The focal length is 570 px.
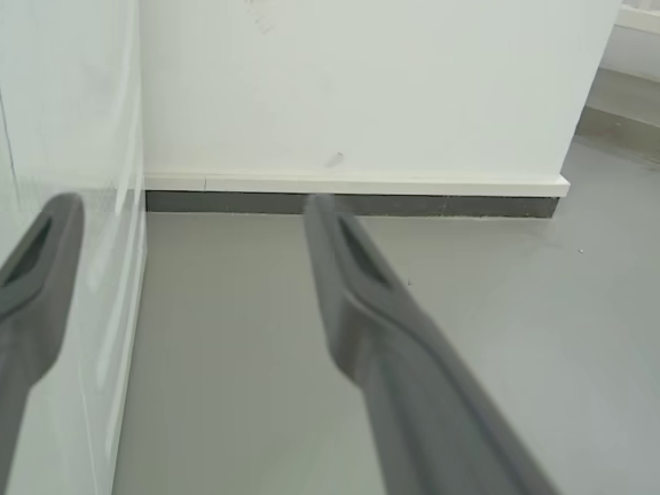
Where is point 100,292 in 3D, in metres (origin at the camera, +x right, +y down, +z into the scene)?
(-0.185, 0.039, 0.442)

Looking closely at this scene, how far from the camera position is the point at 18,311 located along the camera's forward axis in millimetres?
76

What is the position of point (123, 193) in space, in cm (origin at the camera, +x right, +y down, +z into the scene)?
(-21.7, -5.6, 57.3)

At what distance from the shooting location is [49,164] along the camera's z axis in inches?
10.19

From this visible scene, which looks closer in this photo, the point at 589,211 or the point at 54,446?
the point at 54,446

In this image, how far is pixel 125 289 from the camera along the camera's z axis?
618 millimetres

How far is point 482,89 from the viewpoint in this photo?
900 mm

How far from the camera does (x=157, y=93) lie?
823 mm

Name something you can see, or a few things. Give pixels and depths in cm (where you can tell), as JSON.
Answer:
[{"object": "dark skirting strip", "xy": [352, 202]}, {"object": "white wall", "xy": [371, 1], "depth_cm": 79.3}]

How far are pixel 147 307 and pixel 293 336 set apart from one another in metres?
0.203

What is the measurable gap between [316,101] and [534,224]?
0.438 metres

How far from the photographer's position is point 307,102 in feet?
2.847

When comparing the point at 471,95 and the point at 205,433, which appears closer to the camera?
the point at 205,433

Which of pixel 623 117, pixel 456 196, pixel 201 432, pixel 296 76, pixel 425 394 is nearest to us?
pixel 425 394

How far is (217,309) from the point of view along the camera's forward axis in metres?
0.787

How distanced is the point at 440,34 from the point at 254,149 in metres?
0.318

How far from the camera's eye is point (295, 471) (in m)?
0.627

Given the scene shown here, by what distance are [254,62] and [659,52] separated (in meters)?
1.079
